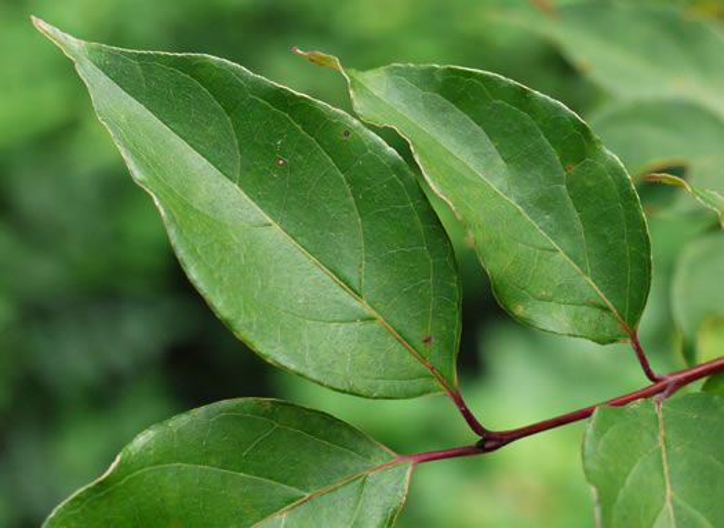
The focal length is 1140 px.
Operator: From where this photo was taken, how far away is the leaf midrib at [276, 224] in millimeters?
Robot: About 191 millimeters.
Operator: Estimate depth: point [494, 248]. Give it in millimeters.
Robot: About 197 millimeters.
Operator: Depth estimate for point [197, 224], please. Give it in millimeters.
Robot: About 185 millimeters.
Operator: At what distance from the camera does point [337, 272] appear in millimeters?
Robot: About 194 millimeters.
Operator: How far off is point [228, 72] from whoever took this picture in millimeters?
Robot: About 189 millimeters.
